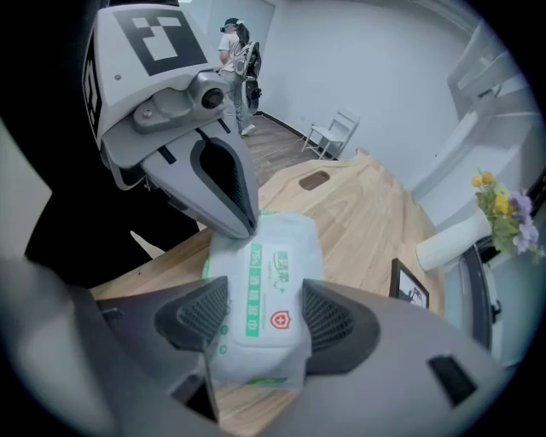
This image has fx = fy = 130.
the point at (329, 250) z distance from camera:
19.4 cm.
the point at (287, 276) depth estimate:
11.1 cm.
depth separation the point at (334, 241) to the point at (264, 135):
169.6 cm.
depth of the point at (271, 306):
9.5 cm.
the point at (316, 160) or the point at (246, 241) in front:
The point at (246, 241).
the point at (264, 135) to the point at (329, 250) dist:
222.1 cm.
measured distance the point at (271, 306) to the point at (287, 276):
3.1 cm.
